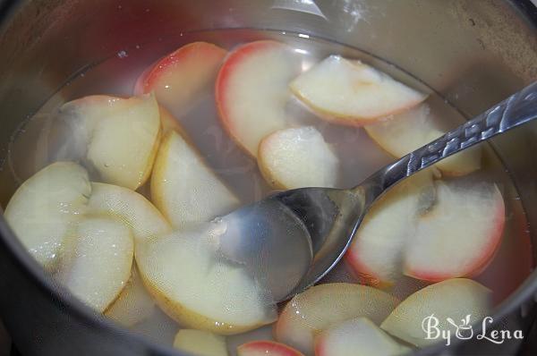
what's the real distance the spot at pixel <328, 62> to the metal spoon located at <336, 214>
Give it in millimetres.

101 millimetres

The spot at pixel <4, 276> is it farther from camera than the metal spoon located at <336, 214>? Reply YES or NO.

NO

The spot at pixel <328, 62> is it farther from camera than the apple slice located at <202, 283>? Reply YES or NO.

YES

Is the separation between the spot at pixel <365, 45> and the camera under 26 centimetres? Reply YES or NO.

NO

